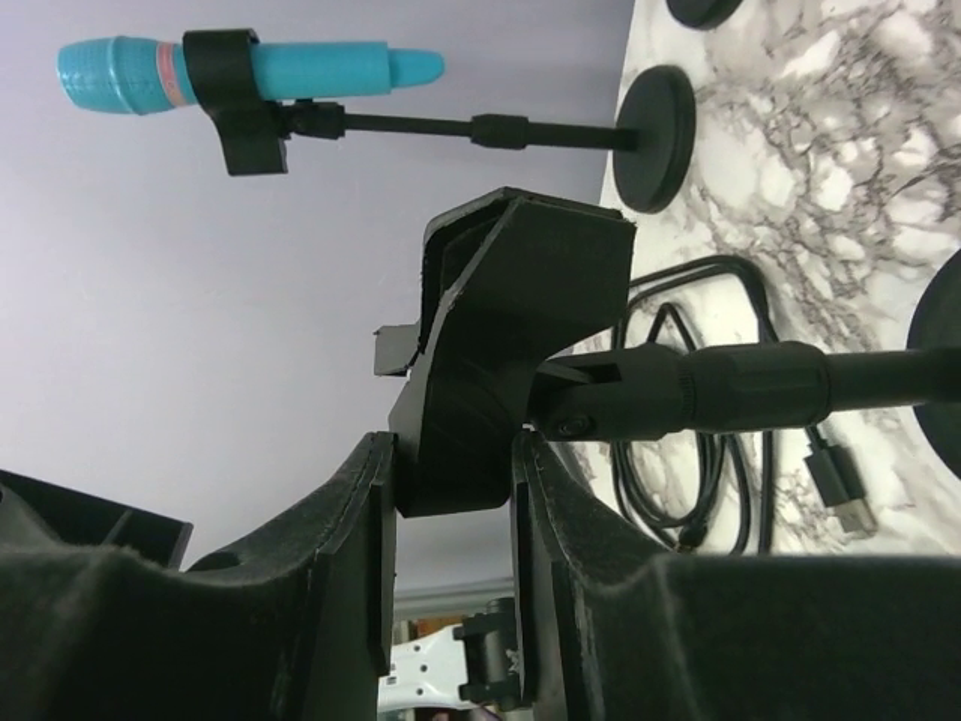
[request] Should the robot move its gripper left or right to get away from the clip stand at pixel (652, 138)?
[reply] Left
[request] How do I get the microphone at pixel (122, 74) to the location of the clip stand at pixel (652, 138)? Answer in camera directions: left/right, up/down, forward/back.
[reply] Right: 13.5 inches, down: 0.2 inches, forward: 3.6 inches
